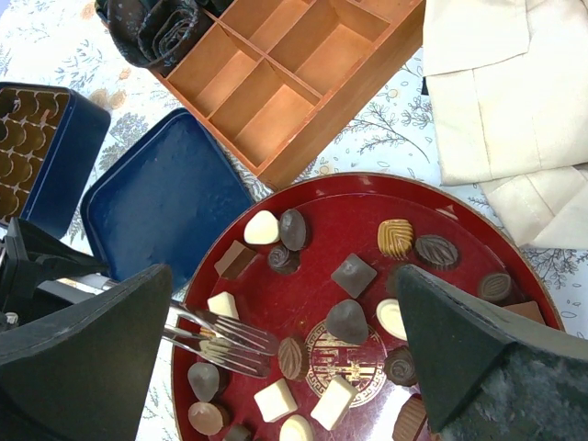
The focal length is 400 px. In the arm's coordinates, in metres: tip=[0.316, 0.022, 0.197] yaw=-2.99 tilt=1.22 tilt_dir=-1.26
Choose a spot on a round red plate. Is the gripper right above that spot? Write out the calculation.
Round red plate: pixel (348, 201)
Spot straight below the gripper: (376, 314)
Offset right in the image ≈ -0.019 m
Offset up in the image ≈ 0.097 m
Image right, in the arm's axes = (cos(yaw), sin(yaw)) = (cos(-2.99), sin(-2.99)) = (-0.989, -0.151)
Image up, in the arm's axes = (-sin(yaw), cos(yaw)) = (0.151, -0.989)
Move = offset right * image right + offset up * image up = -0.019 * (-0.989, -0.151) + 0.097 * (0.151, -0.989) = (0.033, -0.093) m
Goal = tip + move = (0.316, 0.022) + (0.033, -0.093) = (0.349, -0.071) m
Length of the move = sqrt(0.033^2 + (-0.093)^2) = 0.099 m
Lined up (within 0.02 m)? 0.099 >= 0.02, so no
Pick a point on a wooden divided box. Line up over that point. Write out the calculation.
Wooden divided box: pixel (291, 62)
Spot straight below the gripper: (376, 314)
Offset right in the image ≈ -0.066 m
Offset up in the image ≈ 0.250 m
Image right, in the arm's axes = (cos(yaw), sin(yaw)) = (cos(-2.99), sin(-2.99)) = (-0.989, -0.151)
Image up, in the arm's axes = (-sin(yaw), cos(yaw)) = (0.151, -0.989)
Move = offset right * image right + offset up * image up = -0.066 * (-0.989, -0.151) + 0.250 * (0.151, -0.989) = (0.103, -0.237) m
Goal = tip + move = (0.316, 0.022) + (0.103, -0.237) = (0.419, -0.215) m
Length of the move = sqrt(0.103^2 + (-0.237)^2) = 0.258 m
Lined up before moving (within 0.02 m)? 0.258 >= 0.02, so no
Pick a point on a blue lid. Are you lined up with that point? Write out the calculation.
Blue lid: pixel (163, 201)
Spot straight below the gripper: (376, 314)
Offset right in the image ≈ -0.227 m
Offset up in the image ≈ 0.131 m
Image right, in the arm's axes = (cos(yaw), sin(yaw)) = (cos(-2.99), sin(-2.99)) = (-0.989, -0.151)
Image up, in the arm's axes = (-sin(yaw), cos(yaw)) = (0.151, -0.989)
Move = offset right * image right + offset up * image up = -0.227 * (-0.989, -0.151) + 0.131 * (0.151, -0.989) = (0.244, -0.095) m
Goal = tip + move = (0.316, 0.022) + (0.244, -0.095) = (0.560, -0.073) m
Length of the move = sqrt(0.244^2 + (-0.095)^2) = 0.262 m
Lined up (within 0.02 m)? 0.262 >= 0.02, so no
